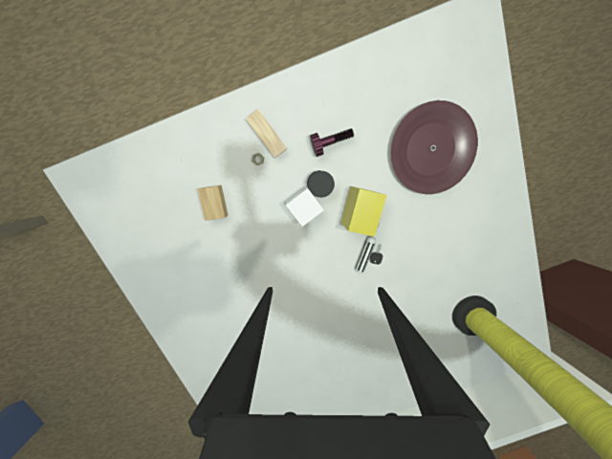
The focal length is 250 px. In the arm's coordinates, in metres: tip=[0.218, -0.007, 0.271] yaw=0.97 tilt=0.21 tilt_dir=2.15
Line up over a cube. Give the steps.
Cube: at (304, 207)
Going straight down, the gripper lands at: (303, 215)
Error right in the picture ≈ 0.001 m
Error up in the picture ≈ 0.016 m
Picture right, in the arm's axes = (cos(yaw), sin(yaw)) = (cos(0.97), sin(0.97)) = (0.565, 0.825)
Picture up, in the arm's axes = (-sin(yaw), cos(yaw)) = (-0.825, 0.565)
Move = error right × picture right + error up × picture up = 0.001 × (0.565, 0.825) + 0.016 × (-0.825, 0.565) = (-0.013, 0.010) m
New position = tip + move = (0.218, -0.007) + (-0.013, 0.010) = (0.205, 0.003) m
Length of the move = √((-0.013)² + 0.010²) = 0.016 m
Lined up to begin with (within 0.02 m)? 0.016 < 0.02, so yes
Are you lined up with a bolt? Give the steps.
Bolt: at (328, 141)
Going straight down, the gripper lands at: (303, 215)
Error right in the picture ≈ 0.044 m
Error up in the picture ≈ 0.123 m
Picture right, in the arm's axes = (cos(yaw), sin(yaw)) = (cos(0.97), sin(0.97)) = (0.565, 0.825)
Picture up, in the arm's axes = (-sin(yaw), cos(yaw)) = (-0.825, 0.565)
Move = error right × picture right + error up × picture up = 0.044 × (0.565, 0.825) + 0.123 × (-0.825, 0.565) = (-0.077, 0.106) m
New position = tip + move = (0.218, -0.007) + (-0.077, 0.106) = (0.141, 0.099) m
Length of the move = √((-0.077)² + 0.106²) = 0.131 m
Lined up (within 0.02 m)? 0.131 ≥ 0.02, so no
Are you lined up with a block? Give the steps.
Block: at (362, 210)
Going straight down, the gripper lands at: (303, 215)
Error right in the picture ≈ 0.098 m
Error up in the picture ≈ 0.010 m
Picture right, in the arm's axes = (cos(yaw), sin(yaw)) = (cos(0.97), sin(0.97)) = (0.565, 0.825)
Picture up, in the arm's axes = (-sin(yaw), cos(yaw)) = (-0.825, 0.565)
Move = error right × picture right + error up × picture up = 0.098 × (0.565, 0.825) + 0.010 × (-0.825, 0.565) = (0.047, 0.087) m
New position = tip + move = (0.218, -0.007) + (0.047, 0.087) = (0.265, 0.080) m
Length of the move = √(0.047² + 0.087²) = 0.099 m
Lined up (within 0.02 m)? 0.099 ≥ 0.02, so no
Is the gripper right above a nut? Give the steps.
Nut: at (253, 159)
Going straight down, the gripper lands at: (303, 215)
Error right in the picture ≈ -0.084 m
Error up in the picture ≈ 0.095 m
Picture right, in the arm's axes = (cos(yaw), sin(yaw)) = (cos(0.97), sin(0.97)) = (0.565, 0.825)
Picture up, in the arm's axes = (-sin(yaw), cos(yaw)) = (-0.825, 0.565)
Move = error right × picture right + error up × picture up = -0.084 × (0.565, 0.825) + 0.095 × (-0.825, 0.565) = (-0.126, -0.016) m
New position = tip + move = (0.218, -0.007) + (-0.126, -0.016) = (0.092, -0.023) m
Length of the move = √((-0.126)² + (-0.016)²) = 0.127 m
Lined up (within 0.02 m)? 0.127 ≥ 0.02, so no
